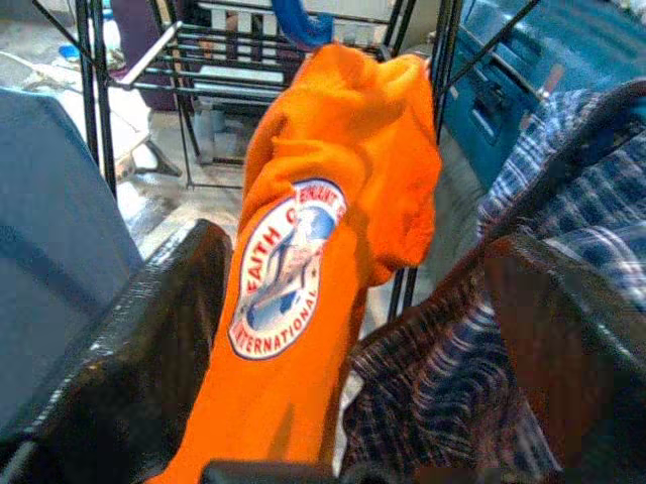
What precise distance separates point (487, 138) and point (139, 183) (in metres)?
1.08

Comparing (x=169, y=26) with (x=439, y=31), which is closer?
(x=439, y=31)

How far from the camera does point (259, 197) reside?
0.22 metres

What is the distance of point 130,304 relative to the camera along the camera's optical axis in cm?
6.5

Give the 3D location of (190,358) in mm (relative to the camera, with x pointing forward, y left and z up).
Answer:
(71, 23, -21)

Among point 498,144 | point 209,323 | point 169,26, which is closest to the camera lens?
point 209,323

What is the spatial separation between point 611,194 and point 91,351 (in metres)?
0.24

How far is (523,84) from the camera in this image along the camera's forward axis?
0.62 m

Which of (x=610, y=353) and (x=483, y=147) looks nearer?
(x=610, y=353)

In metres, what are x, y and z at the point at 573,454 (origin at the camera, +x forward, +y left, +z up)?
(0.067, -0.041, -0.036)

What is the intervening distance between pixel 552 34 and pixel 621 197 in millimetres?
513

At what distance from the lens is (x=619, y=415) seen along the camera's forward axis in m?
0.06

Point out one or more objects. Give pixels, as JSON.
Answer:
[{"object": "round printed badge", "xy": [288, 266]}]

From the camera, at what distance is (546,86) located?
570mm

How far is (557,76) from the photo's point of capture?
21.80 inches

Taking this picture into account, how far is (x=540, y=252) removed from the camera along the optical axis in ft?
0.28

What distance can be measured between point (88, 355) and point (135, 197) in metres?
1.36

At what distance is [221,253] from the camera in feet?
0.30
